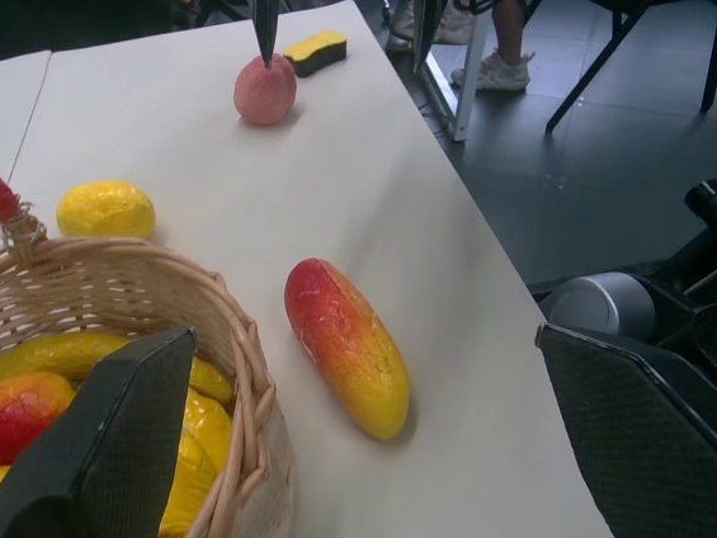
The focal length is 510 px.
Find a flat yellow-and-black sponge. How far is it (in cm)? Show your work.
Position in the image: (315, 52)
Edges: (309, 37), (323, 67)
Size in pixels = sqrt((323 - 309)**2 + (67 - 37)**2) = 33 px
Actual size ~ 3.8 cm
Depth = focal length * actual size / size in pixels = 510 * 3.8 / 33 = 58.7 cm
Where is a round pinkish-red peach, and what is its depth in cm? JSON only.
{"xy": [265, 88], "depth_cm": 48.2}
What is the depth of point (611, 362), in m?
0.077
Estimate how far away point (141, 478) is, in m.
0.072
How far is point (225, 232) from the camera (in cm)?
41.5
